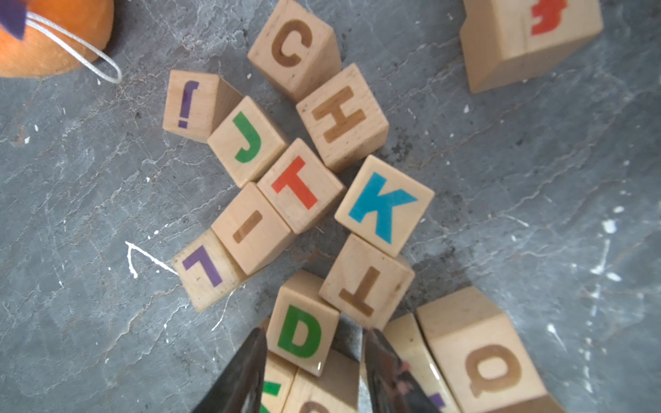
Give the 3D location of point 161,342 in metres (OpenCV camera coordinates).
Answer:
(-0.109, 0.088, 0.160)

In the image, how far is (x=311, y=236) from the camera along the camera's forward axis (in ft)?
0.43

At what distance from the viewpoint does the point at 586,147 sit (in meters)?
0.10

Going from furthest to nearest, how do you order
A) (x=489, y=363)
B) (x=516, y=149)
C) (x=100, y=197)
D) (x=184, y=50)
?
(x=100, y=197), (x=184, y=50), (x=516, y=149), (x=489, y=363)

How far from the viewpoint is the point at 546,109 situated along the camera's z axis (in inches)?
4.09

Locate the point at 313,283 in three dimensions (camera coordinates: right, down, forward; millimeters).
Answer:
(-3, 36, 118)

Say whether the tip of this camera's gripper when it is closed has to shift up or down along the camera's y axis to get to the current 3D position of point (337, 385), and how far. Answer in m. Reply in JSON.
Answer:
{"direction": "down", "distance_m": 0.026}

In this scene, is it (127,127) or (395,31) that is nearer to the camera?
(395,31)

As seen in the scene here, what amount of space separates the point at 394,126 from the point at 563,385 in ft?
0.45

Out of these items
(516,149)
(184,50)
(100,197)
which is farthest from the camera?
(100,197)

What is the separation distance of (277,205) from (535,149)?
120 mm

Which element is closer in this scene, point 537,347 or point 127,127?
point 537,347

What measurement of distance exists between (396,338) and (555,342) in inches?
2.92

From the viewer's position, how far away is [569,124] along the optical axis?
102 mm

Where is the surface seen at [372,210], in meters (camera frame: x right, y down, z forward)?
(0.022, 0.002, 0.095)

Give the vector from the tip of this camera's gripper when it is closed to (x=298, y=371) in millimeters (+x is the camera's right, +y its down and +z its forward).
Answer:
(-10, 20, 11)

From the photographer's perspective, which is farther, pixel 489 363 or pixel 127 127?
pixel 127 127

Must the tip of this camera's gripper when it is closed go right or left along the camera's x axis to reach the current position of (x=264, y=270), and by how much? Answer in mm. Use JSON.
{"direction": "left", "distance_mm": 34}

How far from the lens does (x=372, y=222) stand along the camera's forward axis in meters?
0.10

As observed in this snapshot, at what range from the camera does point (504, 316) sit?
0.280 ft

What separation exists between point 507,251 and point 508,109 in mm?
62

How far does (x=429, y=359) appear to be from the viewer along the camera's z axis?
0.299 feet

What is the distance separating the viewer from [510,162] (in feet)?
0.35

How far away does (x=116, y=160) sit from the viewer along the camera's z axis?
0.16 m

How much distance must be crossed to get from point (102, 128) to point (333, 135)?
0.18m

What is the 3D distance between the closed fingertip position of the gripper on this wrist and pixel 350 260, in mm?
32

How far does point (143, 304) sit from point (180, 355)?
4.2cm
